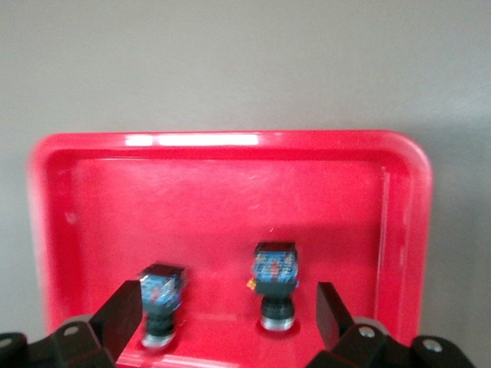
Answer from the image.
**Question:** Tell me which way, left or right, the TCP should go for the red tray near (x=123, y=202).
**Answer:** left

**Question:** From the tips of the fingers, how far forward along the approach axis is the red tray? (in millimeters) A rough figure will do. Spell it out.
**Answer:** one hundred twenty-four millimetres

**Question:** Give the vertical distance between the gripper's pointing direction and the red tray in the hand-mounted camera view. (in millimeters) A rough figure will do. Spell it out.
**Answer:** up by thirty-seven millimetres

